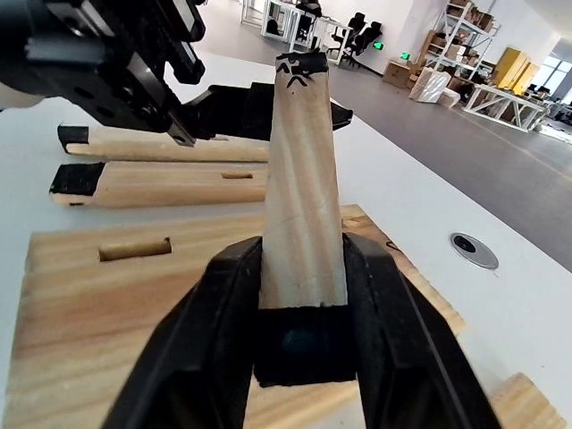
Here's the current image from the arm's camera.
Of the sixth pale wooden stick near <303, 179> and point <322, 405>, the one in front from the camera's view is the sixth pale wooden stick near <303, 179>.
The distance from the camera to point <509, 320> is 9.8 inches.
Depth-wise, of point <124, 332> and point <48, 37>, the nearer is point <48, 37>.
